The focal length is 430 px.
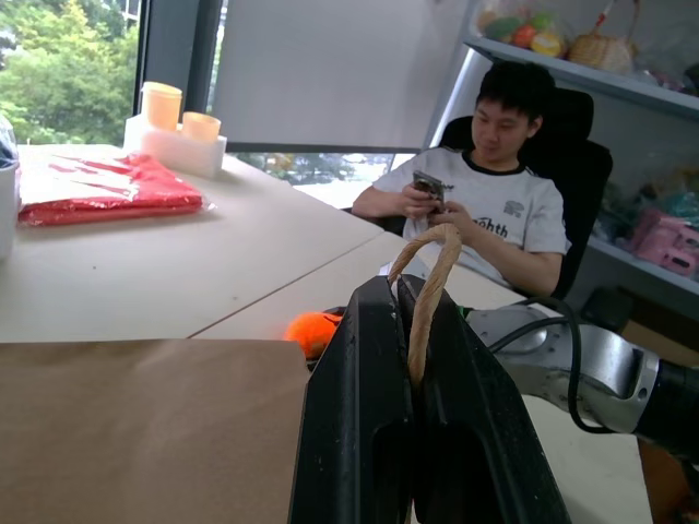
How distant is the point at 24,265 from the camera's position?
0.385 m

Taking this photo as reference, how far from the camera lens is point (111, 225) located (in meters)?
0.495

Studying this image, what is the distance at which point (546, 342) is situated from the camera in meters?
0.315

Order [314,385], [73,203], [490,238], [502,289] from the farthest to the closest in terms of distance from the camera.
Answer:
[490,238], [502,289], [73,203], [314,385]

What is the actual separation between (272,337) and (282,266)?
0.146 m

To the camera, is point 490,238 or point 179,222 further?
point 490,238

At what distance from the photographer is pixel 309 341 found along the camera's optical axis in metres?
0.372

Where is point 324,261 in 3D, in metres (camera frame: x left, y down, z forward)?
(0.032, -0.002, 0.581)

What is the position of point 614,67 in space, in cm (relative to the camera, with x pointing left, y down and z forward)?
(-76.5, -56.6, 123.5)

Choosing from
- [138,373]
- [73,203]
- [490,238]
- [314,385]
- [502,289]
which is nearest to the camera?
[314,385]

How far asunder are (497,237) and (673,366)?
709 millimetres

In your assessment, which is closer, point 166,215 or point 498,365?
point 498,365

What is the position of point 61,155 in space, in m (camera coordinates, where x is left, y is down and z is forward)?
(0.370, -0.138, 0.553)

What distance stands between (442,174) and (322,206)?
0.427 m

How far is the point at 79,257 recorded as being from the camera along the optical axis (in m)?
0.422

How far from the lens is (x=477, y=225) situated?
988 mm

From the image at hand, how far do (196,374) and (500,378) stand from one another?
10.50 inches

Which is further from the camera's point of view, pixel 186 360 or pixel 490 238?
pixel 490 238

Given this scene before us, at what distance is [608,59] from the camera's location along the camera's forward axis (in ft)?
4.044

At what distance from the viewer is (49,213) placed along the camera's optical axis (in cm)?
44.5

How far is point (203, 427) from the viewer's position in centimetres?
25.7

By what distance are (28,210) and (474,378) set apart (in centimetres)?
50.5
